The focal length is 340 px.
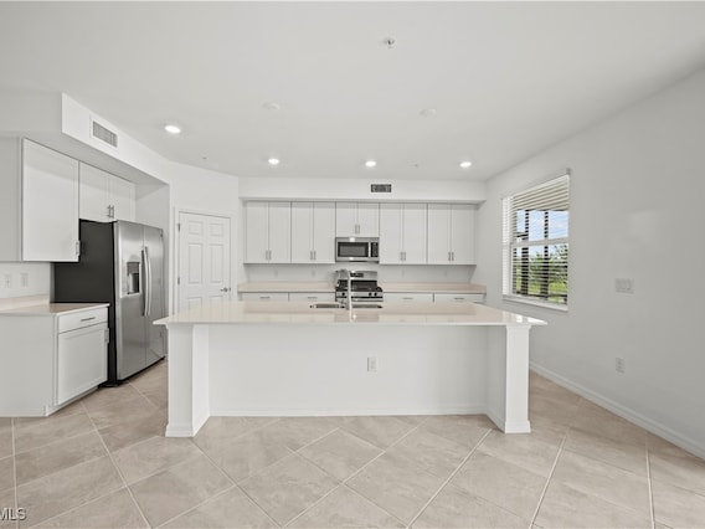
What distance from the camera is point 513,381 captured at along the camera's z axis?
257 cm

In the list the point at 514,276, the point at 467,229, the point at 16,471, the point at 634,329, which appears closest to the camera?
the point at 16,471

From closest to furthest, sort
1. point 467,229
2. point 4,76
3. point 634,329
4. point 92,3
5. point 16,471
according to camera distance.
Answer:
1. point 92,3
2. point 16,471
3. point 4,76
4. point 634,329
5. point 467,229

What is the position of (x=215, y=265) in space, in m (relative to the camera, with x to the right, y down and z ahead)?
(-1.96, 0.01, 4.83)

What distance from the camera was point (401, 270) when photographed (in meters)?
5.85

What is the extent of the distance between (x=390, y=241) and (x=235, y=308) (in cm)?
322

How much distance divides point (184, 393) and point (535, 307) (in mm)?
3735

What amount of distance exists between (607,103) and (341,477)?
10.9ft

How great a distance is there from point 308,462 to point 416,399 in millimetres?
1096

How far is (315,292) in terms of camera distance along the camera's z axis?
5265 millimetres

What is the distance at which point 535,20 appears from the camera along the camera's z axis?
71.8 inches

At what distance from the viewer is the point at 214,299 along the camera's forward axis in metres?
4.76

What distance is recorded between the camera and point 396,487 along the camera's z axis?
6.16 feet

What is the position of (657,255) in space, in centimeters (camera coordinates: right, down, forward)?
(223, -7, 263)

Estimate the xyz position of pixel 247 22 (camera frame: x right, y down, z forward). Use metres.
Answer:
(-0.56, -1.28, 1.81)

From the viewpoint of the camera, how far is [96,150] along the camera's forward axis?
9.68 feet

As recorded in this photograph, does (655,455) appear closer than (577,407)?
Yes

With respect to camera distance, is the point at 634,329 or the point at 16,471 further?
the point at 634,329

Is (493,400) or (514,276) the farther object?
(514,276)

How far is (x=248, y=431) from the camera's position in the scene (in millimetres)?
2457

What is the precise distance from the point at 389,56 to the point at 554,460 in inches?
106

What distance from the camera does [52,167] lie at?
2.93 m

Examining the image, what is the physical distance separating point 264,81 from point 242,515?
260 centimetres
